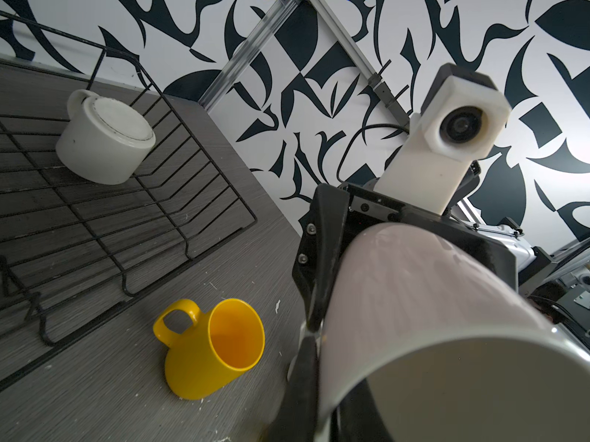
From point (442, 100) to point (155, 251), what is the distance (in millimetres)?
422

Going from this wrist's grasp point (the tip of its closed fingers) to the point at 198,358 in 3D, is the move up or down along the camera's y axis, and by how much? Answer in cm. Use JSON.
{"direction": "down", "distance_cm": 9.4}

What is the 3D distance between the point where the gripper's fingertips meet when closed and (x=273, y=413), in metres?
0.39

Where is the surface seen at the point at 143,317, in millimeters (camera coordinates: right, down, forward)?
(-191, 115, 349)

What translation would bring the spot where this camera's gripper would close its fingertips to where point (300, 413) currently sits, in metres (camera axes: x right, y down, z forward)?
(-0.010, -0.004, -0.034)

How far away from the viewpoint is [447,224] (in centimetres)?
14.4

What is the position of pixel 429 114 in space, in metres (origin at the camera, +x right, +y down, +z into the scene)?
(0.074, -0.055, 0.125)

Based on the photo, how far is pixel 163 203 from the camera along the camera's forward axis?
476mm

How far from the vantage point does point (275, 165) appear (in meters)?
0.84

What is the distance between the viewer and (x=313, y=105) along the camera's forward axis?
74.9 centimetres

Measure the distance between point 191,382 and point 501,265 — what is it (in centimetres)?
32.9

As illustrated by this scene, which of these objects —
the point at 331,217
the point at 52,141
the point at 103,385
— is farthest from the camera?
the point at 52,141

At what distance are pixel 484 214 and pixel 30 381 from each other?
0.89 m

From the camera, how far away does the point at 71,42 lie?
1.610 ft

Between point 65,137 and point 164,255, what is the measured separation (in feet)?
0.61

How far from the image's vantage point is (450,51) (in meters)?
0.59

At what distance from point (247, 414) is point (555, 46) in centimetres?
97.7

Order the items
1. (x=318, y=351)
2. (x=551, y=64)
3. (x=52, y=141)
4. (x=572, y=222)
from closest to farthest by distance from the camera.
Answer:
(x=318, y=351) → (x=52, y=141) → (x=551, y=64) → (x=572, y=222)

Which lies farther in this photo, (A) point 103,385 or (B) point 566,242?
(B) point 566,242

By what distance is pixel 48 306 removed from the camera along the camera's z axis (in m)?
0.29

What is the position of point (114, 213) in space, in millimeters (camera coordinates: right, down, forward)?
(-254, -12, 388)

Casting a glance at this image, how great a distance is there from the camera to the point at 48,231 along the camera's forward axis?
32.6 centimetres

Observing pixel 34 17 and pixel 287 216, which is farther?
pixel 287 216

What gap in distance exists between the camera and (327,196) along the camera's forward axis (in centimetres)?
14.5

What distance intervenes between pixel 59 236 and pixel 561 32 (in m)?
1.04

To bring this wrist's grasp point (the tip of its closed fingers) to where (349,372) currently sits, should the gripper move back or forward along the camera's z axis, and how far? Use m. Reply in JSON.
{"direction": "back", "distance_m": 0.037}
